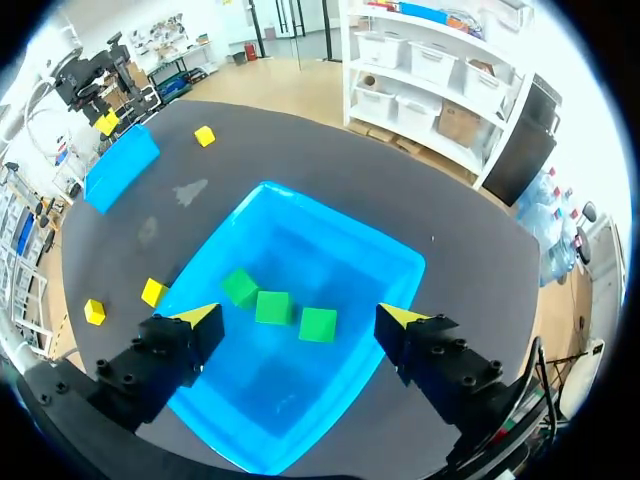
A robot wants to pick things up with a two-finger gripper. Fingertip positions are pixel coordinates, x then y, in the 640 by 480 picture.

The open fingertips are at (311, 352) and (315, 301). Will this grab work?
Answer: Yes

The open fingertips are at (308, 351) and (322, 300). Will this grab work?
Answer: Yes

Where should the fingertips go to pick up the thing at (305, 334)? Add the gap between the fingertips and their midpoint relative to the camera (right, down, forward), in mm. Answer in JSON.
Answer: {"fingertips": [[314, 356], [322, 297]], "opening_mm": 59, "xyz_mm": [11, 88, 187]}

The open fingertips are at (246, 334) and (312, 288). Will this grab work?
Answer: Yes

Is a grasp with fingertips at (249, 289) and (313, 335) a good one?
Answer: No

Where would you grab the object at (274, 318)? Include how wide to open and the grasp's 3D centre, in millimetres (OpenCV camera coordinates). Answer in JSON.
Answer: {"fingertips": [[271, 342], [284, 281]], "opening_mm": 65, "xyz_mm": [-29, 77, 199]}

